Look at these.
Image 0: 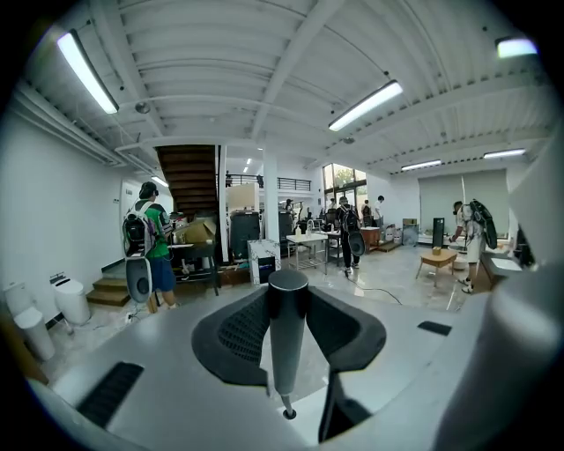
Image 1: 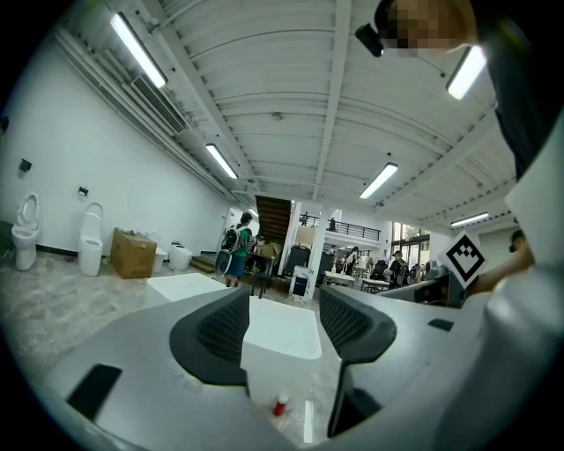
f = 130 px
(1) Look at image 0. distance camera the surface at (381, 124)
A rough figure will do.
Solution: 1.7 m
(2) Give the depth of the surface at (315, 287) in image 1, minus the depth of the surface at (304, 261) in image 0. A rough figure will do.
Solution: 0.8 m
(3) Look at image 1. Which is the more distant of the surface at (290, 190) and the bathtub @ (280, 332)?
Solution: the surface at (290, 190)
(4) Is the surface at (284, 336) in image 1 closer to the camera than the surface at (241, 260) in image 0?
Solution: yes
